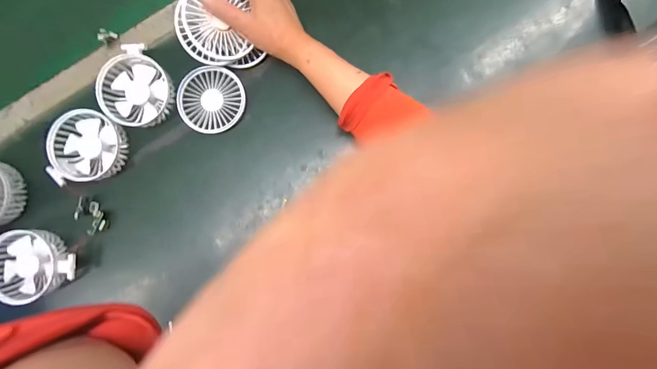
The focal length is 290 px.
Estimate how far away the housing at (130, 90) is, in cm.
38.4
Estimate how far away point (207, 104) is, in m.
0.386
